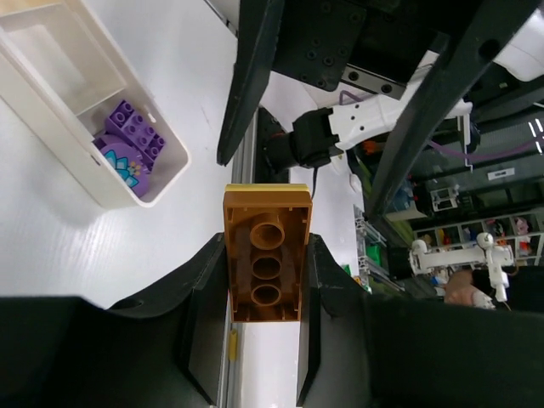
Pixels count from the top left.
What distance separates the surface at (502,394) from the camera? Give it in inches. 1.3 inches.
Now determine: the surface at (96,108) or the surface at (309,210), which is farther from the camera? The surface at (96,108).
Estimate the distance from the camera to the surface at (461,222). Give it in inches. 183.6 inches.
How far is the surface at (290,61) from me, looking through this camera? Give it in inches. 7.3 inches.
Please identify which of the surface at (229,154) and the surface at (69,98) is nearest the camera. The surface at (229,154).
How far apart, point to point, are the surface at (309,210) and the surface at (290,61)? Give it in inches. 4.1 inches.
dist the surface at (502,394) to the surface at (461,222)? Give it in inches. 210.3 inches.
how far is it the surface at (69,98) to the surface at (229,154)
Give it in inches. 10.5 inches.
